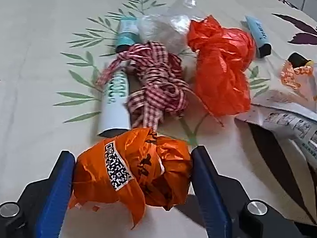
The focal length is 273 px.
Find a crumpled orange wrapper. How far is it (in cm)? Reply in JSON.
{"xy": [134, 176], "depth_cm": 10.4}
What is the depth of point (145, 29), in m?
0.245
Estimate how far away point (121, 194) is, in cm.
10.2
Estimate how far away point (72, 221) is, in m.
0.132
